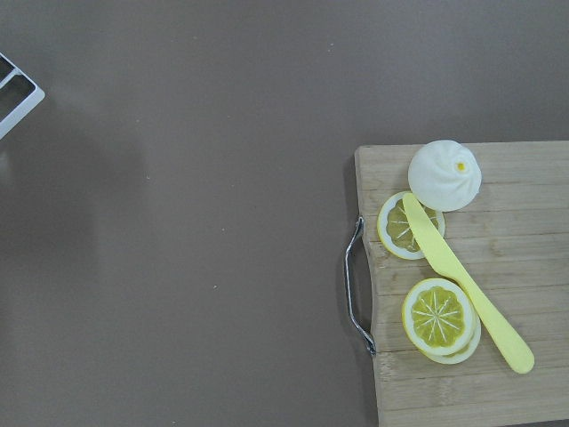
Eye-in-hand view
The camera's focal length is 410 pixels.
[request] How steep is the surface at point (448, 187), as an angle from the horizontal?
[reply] 32 degrees
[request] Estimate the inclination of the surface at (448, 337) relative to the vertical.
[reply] 79 degrees
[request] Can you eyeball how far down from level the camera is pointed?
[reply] 78 degrees
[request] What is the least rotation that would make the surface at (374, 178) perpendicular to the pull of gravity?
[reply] 1 degree
